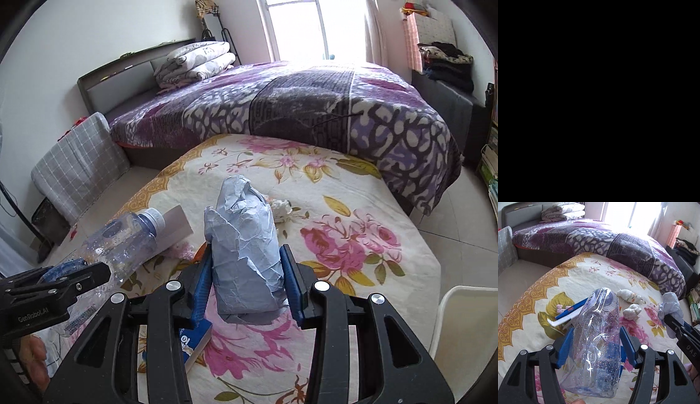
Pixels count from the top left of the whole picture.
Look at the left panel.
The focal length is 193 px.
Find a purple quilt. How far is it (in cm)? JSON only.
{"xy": [311, 103], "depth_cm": 39.8}
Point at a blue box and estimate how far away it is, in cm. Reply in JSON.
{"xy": [194, 345], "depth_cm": 15.7}
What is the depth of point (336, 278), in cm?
19.7
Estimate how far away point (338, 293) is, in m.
0.07
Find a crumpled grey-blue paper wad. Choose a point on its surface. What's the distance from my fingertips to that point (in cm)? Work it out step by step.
Where the fingertips would meet: at (250, 256), depth ≈ 12.9 cm
Crumpled grey-blue paper wad: at (246, 245), depth ≈ 10.1 cm
Ahead = object depth - fingertip depth = 10.1 - 12.9 = -2.8 cm
Right of the fingertips ≈ -0.3 cm
Down from the fingertips ≈ -1.4 cm
Distance = √(ahead² + right² + down²) = √((-2.8)² + (-0.3)² + (-1.4)²) = 3.1 cm
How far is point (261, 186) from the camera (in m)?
0.32
